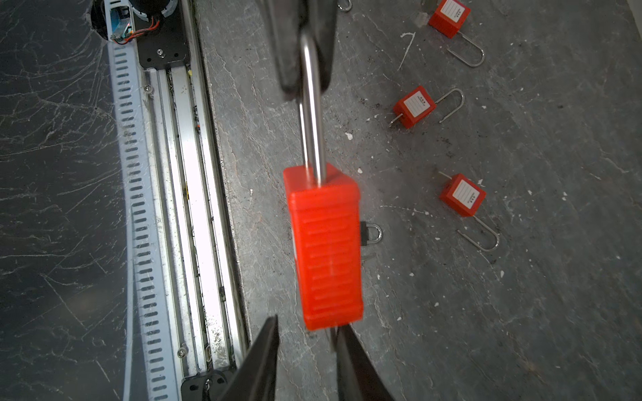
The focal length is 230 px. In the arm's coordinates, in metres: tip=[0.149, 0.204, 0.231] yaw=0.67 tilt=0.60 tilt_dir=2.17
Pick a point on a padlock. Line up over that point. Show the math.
Padlock: at (322, 192)
Where the gripper would land: (298, 261)
Offset right in the picture ≈ 0.003 m
Offset up in the picture ≈ 0.047 m
Picture right, in the arm's axes = (cos(yaw), sin(yaw)) = (cos(0.67), sin(0.67)) = (0.784, 0.621)
Picture up, in the arm's axes = (-sin(yaw), cos(yaw)) = (-0.621, 0.784)
Move = offset right · picture right + offset up · picture up = 0.003 · (0.784, 0.621) + 0.047 · (-0.621, 0.784) = (-0.027, 0.039) m
Target = tip + move = (0.149, 0.204) + (-0.027, 0.039) = (0.122, 0.243) m
Length of the move = √((-0.027)² + 0.039²) = 0.047 m
Lined up already (within 0.02 m)? 0.047 ≥ 0.02, so no
